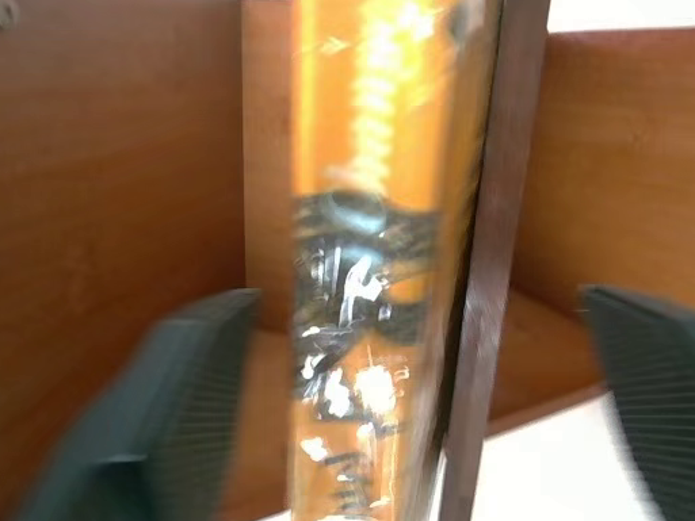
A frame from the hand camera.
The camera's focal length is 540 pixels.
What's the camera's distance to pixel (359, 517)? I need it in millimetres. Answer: roughly 93 mm
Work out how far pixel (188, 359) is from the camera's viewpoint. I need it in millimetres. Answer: roughly 73 mm
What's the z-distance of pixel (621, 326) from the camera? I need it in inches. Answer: roughly 3.5 in
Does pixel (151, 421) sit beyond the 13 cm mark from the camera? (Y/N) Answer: N
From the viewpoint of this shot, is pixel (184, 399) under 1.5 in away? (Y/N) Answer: N
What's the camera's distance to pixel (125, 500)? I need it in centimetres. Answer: roughly 6.1 cm
